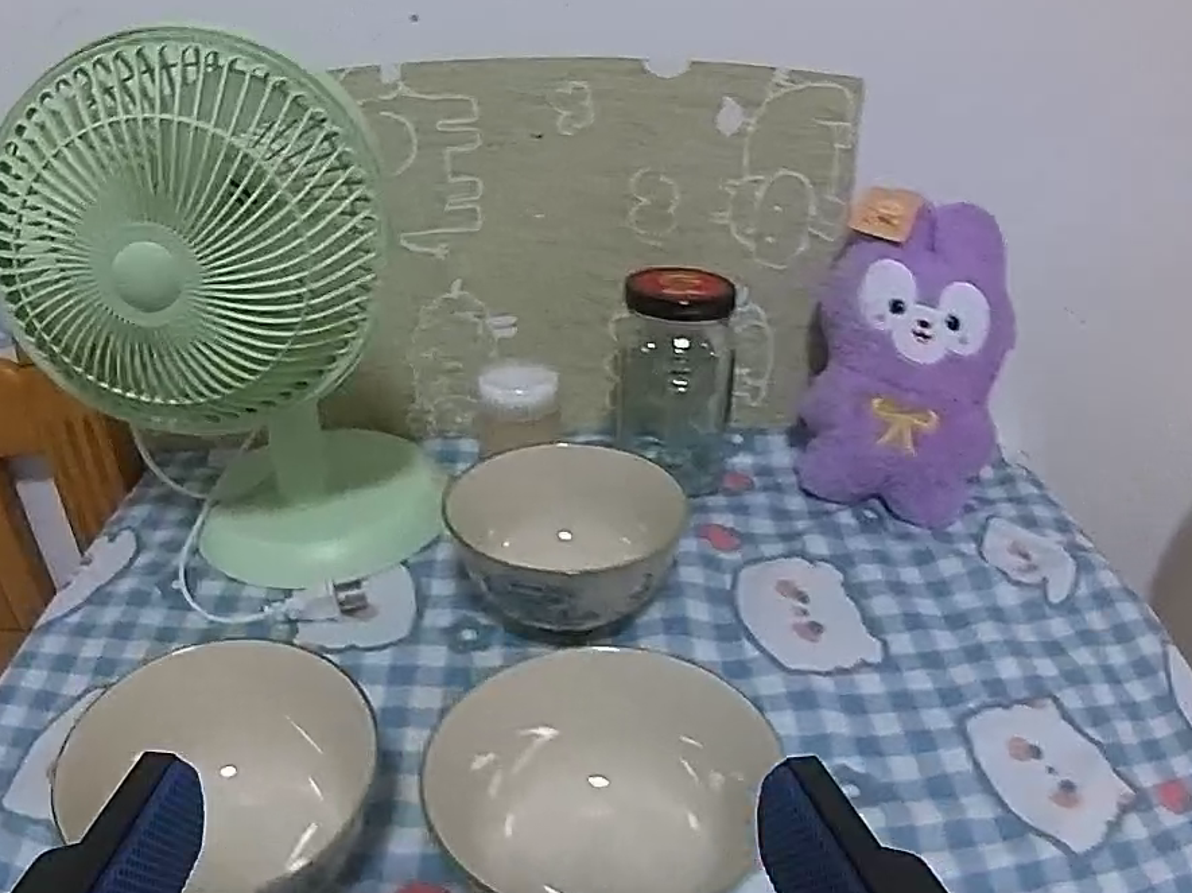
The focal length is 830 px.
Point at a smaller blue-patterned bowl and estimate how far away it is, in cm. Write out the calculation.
Pixel: (563, 535)
Edge pixels: (453, 539), (678, 539)
Apparent size = 678 - 453 = 225 px
Real size ≈ 11.5 cm
Distance = focal length * real size / apparent size = 830 * 11.5 / 225 = 42.4 cm
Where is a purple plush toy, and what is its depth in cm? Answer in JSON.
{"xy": [915, 322], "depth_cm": 46.1}
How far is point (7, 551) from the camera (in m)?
0.683
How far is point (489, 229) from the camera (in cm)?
53.9
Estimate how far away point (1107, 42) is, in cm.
39.7
